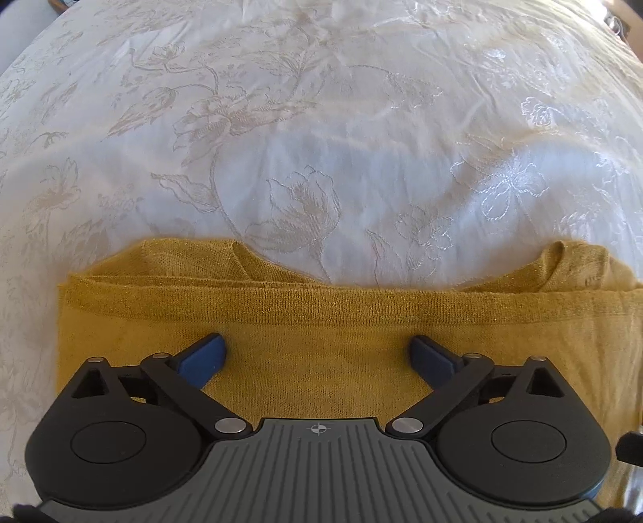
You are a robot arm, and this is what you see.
Compared with the white flower-embroidered bedspread at x=321, y=141, is point x=185, y=318 closer to the camera? Return JSON.
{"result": true}

How far away from the viewer does point x=236, y=155 sit? (in mm) Return JSON.
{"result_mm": 160}

Find out if point x=397, y=114 is farther than 74 millimetres from the camera
Return JSON.
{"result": true}

Estimate the distance between the camera and point x=504, y=123. (in mm) Return JSON.
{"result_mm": 170}

Along the viewing direction, how far away is point x=271, y=385? (in mm) Return JSON.
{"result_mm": 126}

How far from the camera would you say point x=185, y=114 is? (in mm) Return JSON.
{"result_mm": 173}

Estimate how far from the lens point x=456, y=217 is. (in mm) Return JSON.
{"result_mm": 152}

